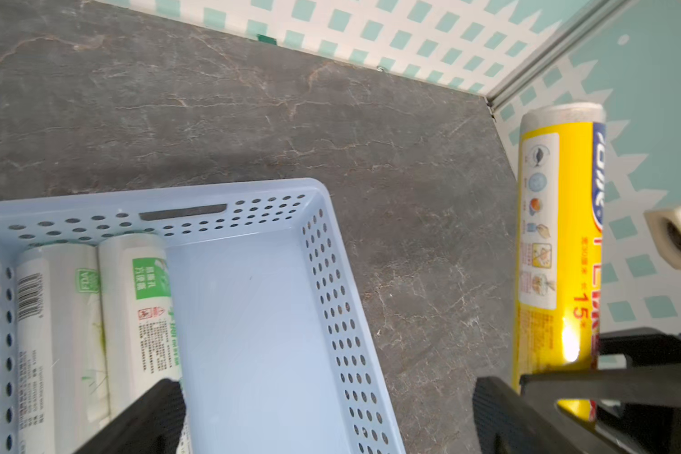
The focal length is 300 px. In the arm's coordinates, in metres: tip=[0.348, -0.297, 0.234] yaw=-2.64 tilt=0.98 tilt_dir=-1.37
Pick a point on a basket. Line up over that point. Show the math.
Basket: pixel (294, 427)
Where the gripper would land: (228, 388)
Gap right in the image ≈ 0.065 m
Gap up in the image ≈ -0.032 m
Image right, in the arm's axes = (cos(yaw), sin(yaw)) = (cos(-2.64), sin(-2.64)) = (-0.877, -0.481)
Image up, in the arm's axes = (-sin(yaw), cos(yaw)) = (0.481, -0.877)
Move = gap right × image right + gap up × image up = 0.065 × (-0.877, -0.481) + (-0.032) × (0.481, -0.877) = (-0.072, -0.003) m
Target = tip + move = (0.348, -0.297) + (-0.072, -0.003) = (0.276, -0.300) m
Length of the move = √((-0.072)² + (-0.003)²) = 0.072 m
Lined up before moving (within 0.02 m)? 0.072 ≥ 0.02, so no
